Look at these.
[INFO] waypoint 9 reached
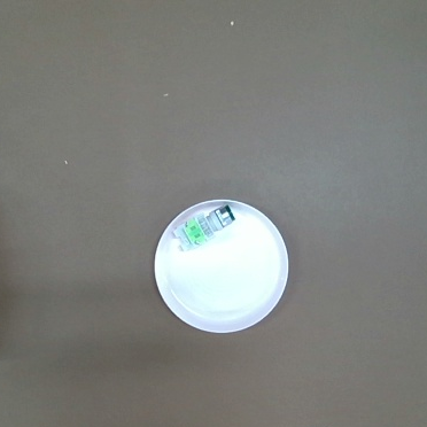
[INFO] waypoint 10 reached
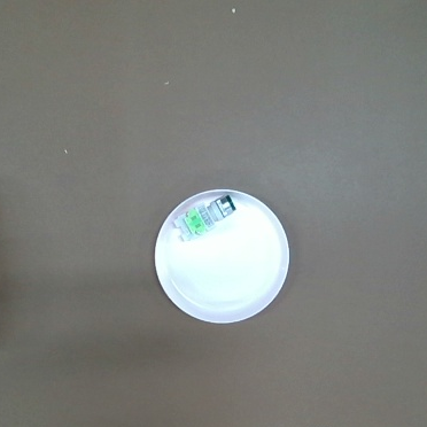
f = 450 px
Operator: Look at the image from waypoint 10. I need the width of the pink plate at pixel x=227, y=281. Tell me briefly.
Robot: 18.6 cm wide.
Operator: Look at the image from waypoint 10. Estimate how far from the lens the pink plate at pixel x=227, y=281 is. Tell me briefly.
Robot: The pink plate at pixel x=227, y=281 sits about 63.1 cm away.
